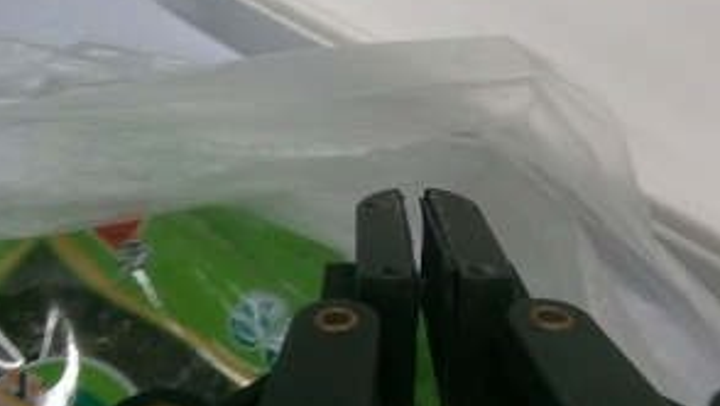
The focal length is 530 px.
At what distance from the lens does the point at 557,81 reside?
0.143m

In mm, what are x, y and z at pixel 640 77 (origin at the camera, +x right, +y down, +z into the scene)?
(76, -34, 142)

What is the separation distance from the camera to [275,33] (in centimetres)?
17.0

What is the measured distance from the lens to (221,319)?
0.352ft

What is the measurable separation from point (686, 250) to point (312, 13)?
12.6cm

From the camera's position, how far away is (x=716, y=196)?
12.5 cm

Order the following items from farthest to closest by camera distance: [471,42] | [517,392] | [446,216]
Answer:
[471,42] > [446,216] > [517,392]

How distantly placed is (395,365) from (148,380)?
0.059 meters

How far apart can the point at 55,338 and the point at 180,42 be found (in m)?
0.101

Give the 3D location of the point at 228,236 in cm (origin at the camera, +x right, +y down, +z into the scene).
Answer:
(-2.8, 0.7, 11.7)

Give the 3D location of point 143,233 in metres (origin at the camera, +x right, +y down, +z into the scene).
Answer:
(-0.047, 0.007, 0.118)

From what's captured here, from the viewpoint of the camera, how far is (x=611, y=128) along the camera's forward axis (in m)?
0.133

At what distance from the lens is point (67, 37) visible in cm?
18.5

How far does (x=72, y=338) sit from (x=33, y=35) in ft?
0.409

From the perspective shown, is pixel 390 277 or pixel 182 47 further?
pixel 182 47

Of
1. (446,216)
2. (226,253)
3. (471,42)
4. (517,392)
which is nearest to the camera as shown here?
(517,392)

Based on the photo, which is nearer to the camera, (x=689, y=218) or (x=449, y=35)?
(x=689, y=218)

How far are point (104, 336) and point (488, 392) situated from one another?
8.2cm

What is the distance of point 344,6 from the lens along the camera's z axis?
171 millimetres

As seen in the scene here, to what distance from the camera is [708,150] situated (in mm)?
130

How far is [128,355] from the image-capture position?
0.110 meters

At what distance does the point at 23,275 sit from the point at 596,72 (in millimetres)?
152

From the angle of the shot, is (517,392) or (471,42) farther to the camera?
(471,42)
